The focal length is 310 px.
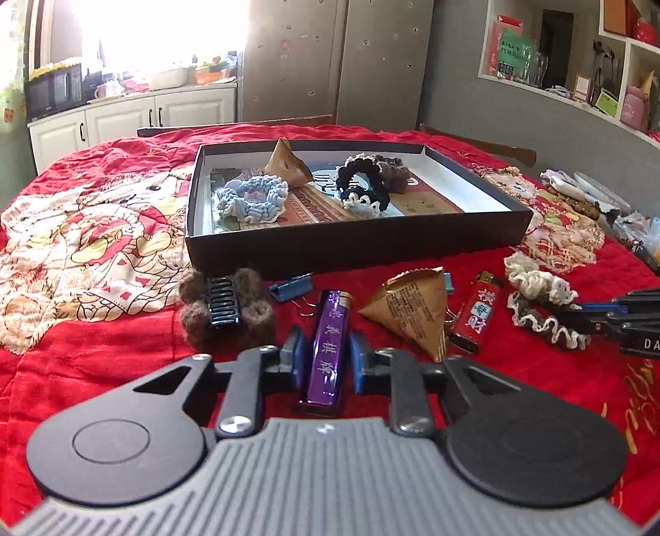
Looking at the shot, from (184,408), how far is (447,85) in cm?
167.4

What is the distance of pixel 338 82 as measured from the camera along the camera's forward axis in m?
1.26

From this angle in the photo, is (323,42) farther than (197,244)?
Yes

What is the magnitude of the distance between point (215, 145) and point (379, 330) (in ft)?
0.95

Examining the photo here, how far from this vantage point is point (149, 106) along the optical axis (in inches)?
51.93

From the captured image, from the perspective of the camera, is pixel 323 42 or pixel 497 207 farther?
pixel 323 42

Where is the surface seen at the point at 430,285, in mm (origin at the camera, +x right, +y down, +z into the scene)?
(58, 13, 165)

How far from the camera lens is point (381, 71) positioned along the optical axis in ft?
4.19

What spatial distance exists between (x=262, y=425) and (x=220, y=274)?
141mm

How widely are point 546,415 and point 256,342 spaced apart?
0.13 metres

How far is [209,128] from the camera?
0.52m

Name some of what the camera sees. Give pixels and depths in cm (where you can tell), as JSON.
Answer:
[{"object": "red lighter", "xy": [479, 313], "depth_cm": 18.6}, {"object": "shallow black box", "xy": [355, 243], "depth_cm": 21.1}, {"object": "blue scrunchie", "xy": [253, 199], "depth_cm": 26.6}, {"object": "black scrunchie", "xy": [363, 184]}, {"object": "red quilted cloth", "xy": [124, 355], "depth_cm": 14.1}, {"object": "surface stand white cabinets", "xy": [124, 124], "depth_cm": 131.2}]

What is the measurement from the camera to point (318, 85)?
1243mm

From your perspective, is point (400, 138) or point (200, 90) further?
point (200, 90)

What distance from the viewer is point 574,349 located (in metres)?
0.17

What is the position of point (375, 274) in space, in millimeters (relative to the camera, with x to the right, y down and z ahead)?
(35, 9, 224)

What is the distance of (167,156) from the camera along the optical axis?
40.2cm

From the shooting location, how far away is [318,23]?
1.06 meters
